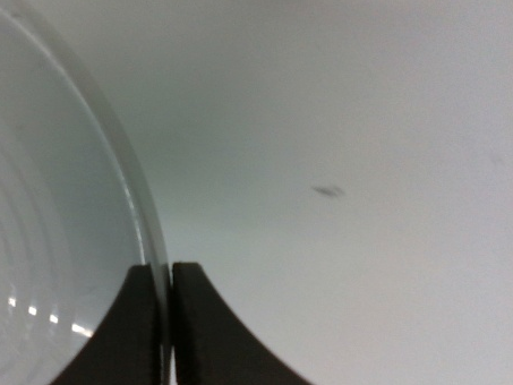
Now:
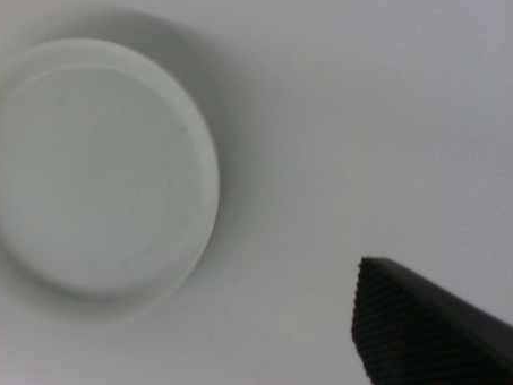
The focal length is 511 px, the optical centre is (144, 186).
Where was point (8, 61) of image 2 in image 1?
out of view
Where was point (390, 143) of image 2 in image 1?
out of view
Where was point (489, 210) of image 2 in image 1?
out of view
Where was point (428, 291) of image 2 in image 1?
on the gripper
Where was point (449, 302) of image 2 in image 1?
on the gripper
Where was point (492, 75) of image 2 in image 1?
out of view
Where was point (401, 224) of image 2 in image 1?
out of view
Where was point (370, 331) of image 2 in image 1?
on the gripper
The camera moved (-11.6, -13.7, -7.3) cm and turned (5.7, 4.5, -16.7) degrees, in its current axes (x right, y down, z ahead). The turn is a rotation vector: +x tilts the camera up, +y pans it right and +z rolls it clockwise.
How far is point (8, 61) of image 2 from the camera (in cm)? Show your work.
Match in image 1: out of view, so can't triangulate
Depth ≈ 34.5 cm
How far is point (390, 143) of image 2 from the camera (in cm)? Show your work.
Match in image 1: out of view, so can't triangulate
Depth ≈ 28.9 cm
